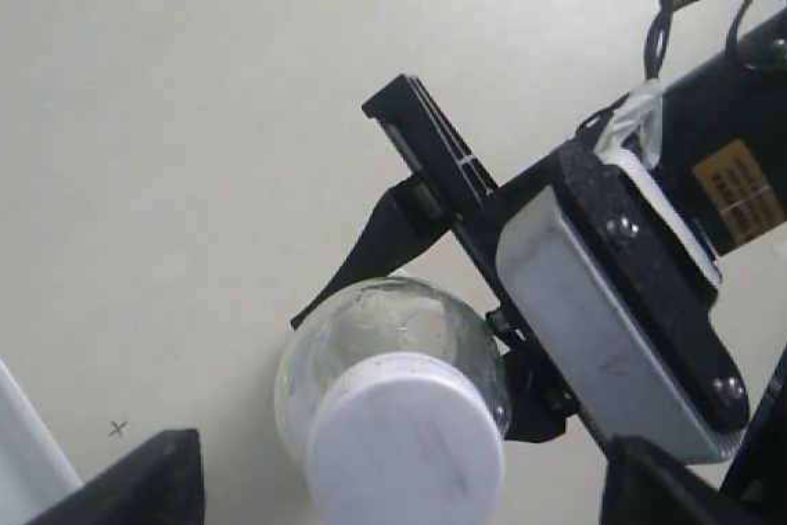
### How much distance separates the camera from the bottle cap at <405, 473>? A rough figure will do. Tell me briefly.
That's 12 centimetres.

